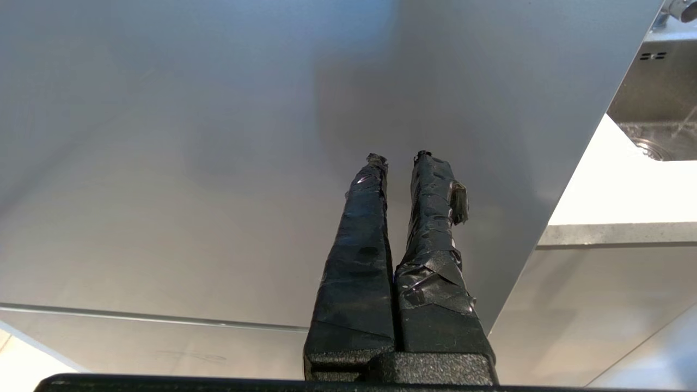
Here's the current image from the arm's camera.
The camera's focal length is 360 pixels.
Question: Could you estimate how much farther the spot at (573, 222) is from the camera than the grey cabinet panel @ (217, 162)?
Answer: Approximately 0.179m

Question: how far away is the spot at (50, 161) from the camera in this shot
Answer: Approximately 0.228m

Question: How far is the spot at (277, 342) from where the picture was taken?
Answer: Approximately 0.415m

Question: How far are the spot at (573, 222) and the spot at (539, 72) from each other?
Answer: Approximately 0.296m

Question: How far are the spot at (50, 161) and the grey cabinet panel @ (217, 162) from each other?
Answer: Approximately 0.114m

